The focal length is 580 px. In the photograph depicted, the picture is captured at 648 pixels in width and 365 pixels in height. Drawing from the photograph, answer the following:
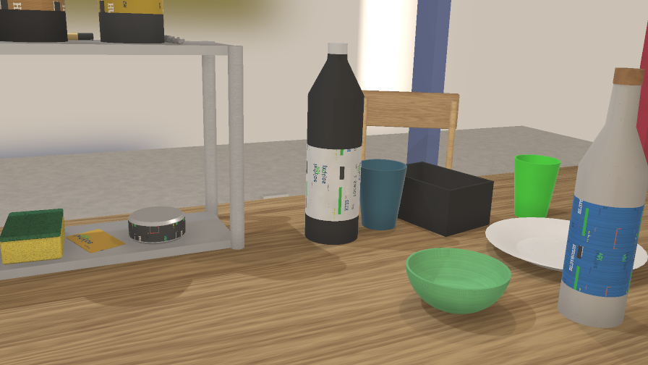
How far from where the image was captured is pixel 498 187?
1.295 metres

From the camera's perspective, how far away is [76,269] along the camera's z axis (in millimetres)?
812

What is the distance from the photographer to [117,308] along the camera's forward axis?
0.707 metres

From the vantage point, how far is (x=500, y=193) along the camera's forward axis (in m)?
1.245

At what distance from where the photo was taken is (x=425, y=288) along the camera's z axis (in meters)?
0.695

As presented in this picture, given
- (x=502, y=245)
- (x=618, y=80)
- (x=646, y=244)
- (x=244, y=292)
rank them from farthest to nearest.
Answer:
(x=646, y=244), (x=502, y=245), (x=244, y=292), (x=618, y=80)

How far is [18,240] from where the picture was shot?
78.6cm

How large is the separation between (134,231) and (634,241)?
2.202 feet

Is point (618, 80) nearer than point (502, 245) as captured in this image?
Yes

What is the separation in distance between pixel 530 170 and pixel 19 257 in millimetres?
833

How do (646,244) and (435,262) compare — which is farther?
(646,244)

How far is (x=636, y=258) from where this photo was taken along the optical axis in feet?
2.849

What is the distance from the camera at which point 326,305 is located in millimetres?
732

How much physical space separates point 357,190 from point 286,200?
0.258m

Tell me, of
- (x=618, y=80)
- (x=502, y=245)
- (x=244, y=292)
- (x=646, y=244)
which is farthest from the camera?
(x=646, y=244)

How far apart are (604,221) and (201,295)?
0.494 metres

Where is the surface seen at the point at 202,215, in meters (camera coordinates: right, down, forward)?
(-0.211, 0.057, 1.010)

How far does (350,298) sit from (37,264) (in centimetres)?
42.6

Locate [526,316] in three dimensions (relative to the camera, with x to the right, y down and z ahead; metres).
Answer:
(0.249, 0.164, 0.720)

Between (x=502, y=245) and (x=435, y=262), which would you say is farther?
(x=502, y=245)

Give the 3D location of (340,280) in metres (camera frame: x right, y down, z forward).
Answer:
(0.023, 0.135, 0.803)

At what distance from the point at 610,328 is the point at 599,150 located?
21.3 centimetres

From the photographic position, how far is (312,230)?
93.9cm
